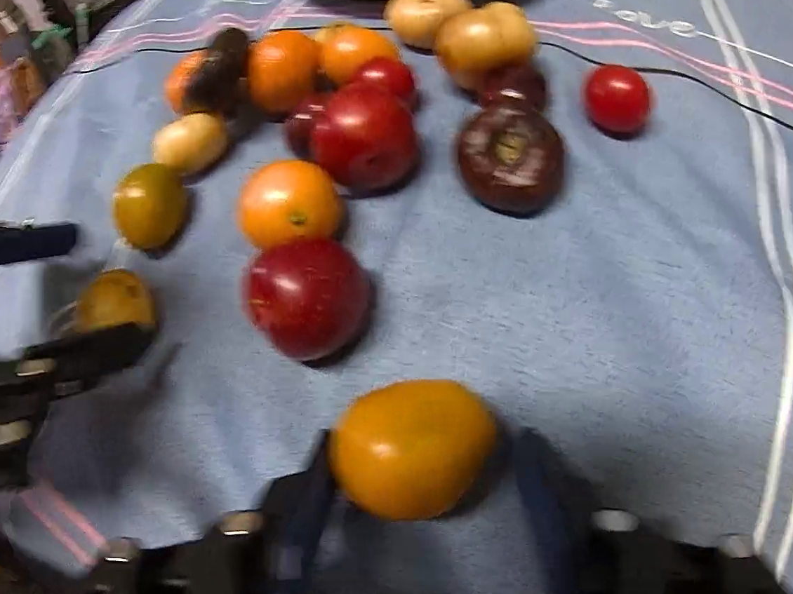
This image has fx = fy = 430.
> A vertical partition drawn in the image halfway between the orange-yellow fruit seen at [410, 447] and the glossy orange fruit seen at [289, 200] splits the picture in two. Which part holds the orange-yellow fruit seen at [410, 447]: right or left?
Right
> Suppose someone rolled the glossy orange fruit seen at [289, 200] directly at the orange-yellow fruit seen at [410, 447]. Would it head toward the left or right of the photo?
Right
